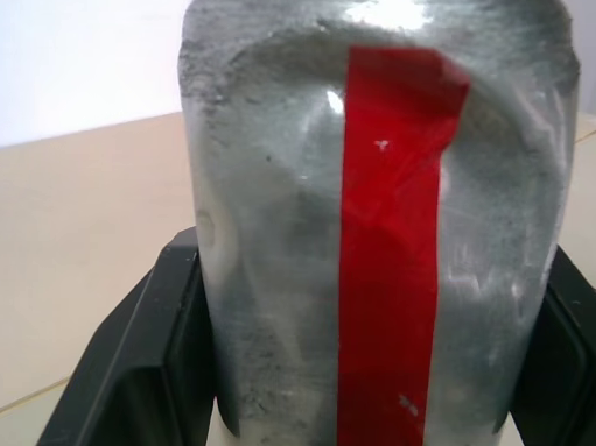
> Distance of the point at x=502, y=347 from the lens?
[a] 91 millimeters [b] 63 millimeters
b
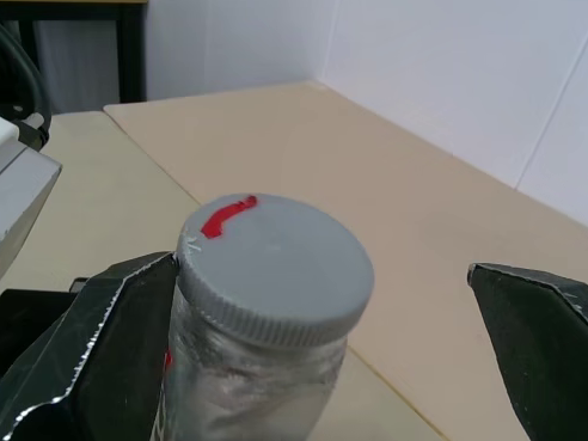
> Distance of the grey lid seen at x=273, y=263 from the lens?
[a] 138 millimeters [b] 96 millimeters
b
